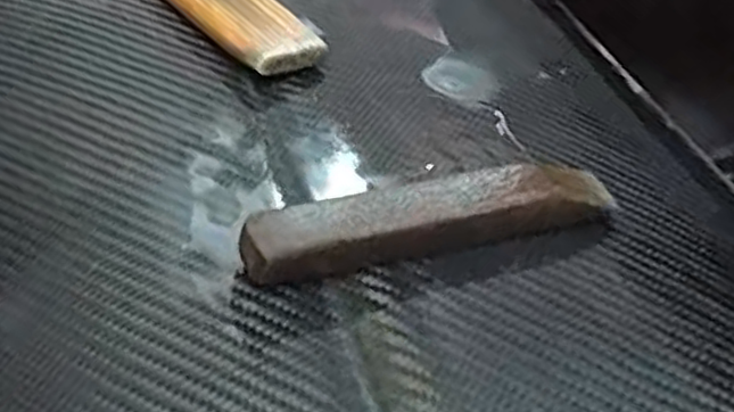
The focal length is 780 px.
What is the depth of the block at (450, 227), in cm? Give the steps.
Opposite edges: (240, 253), (604, 185)
Actual span ~ 12.3 cm
Span in the image = sqrt((604 - 240)**2 + (253 - 185)**2) = 370 px
Depth = focal length * actual span / span in the image = 780 * 12.3 / 370 = 25.9 cm
